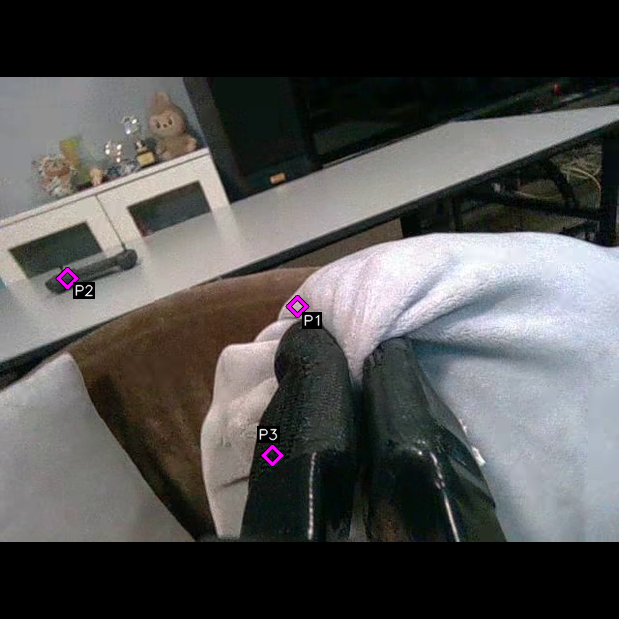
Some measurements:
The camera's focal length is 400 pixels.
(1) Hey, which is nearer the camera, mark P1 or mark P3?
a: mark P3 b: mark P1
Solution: a
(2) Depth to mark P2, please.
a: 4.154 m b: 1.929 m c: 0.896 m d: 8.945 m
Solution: c
